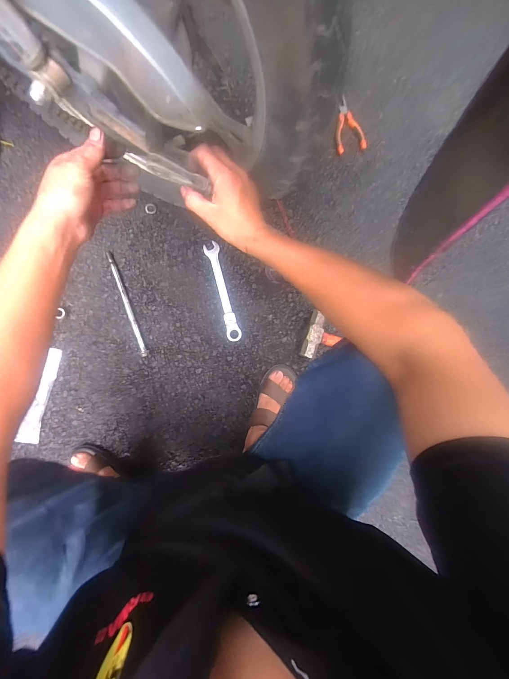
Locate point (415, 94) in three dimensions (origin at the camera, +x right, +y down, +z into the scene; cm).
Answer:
(40.5, -61.8, 70.6)

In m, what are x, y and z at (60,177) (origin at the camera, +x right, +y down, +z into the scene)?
(-0.211, -0.175, 0.304)

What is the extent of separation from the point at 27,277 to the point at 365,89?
86.5 cm

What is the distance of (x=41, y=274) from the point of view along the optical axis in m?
0.291

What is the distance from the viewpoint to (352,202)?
0.713 meters

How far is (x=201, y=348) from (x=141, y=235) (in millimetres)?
302

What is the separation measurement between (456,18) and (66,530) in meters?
1.349

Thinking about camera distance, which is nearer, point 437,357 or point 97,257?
point 437,357

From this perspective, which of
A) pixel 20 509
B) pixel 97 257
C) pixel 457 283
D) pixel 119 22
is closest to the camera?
pixel 119 22

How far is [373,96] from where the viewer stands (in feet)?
2.312

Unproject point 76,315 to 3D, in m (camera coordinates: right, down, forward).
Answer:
(-0.415, -0.055, 0.654)

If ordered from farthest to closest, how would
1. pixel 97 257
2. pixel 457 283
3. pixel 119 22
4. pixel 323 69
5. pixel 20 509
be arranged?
pixel 457 283 > pixel 97 257 > pixel 20 509 > pixel 323 69 > pixel 119 22

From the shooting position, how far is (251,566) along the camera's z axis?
0.204 metres

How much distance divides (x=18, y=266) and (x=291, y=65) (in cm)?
33.6

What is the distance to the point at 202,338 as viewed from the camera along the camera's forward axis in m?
0.688

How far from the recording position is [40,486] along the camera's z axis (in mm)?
355

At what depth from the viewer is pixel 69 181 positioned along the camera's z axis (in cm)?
30.8

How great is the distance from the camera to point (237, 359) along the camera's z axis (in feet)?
2.301

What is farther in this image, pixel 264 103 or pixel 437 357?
pixel 264 103

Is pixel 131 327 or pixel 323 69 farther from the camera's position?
pixel 131 327

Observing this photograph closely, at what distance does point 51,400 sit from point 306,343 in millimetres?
614

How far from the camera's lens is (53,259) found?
30.2 centimetres

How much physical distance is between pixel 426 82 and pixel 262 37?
27.59 inches
